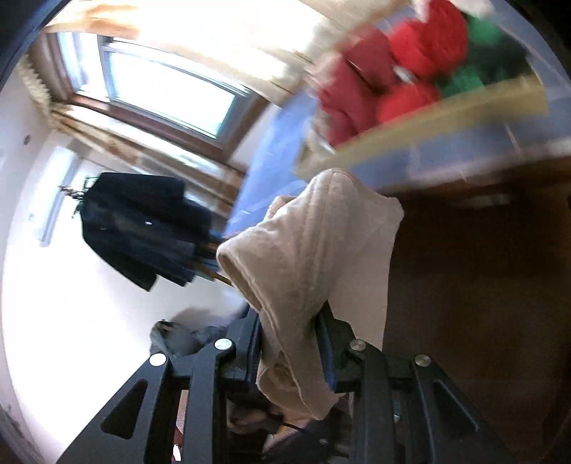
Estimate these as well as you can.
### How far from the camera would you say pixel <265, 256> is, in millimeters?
approx. 91 mm

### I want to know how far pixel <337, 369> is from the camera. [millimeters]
approx. 65 mm

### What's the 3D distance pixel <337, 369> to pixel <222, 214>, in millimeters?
approx. 1611 mm

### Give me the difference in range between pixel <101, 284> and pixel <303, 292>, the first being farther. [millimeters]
approx. 1134 mm

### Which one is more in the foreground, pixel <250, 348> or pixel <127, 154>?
pixel <250, 348>

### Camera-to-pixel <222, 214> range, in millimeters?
approx. 1570 mm

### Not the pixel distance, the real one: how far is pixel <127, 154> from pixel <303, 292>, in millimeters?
approx. 1710 mm

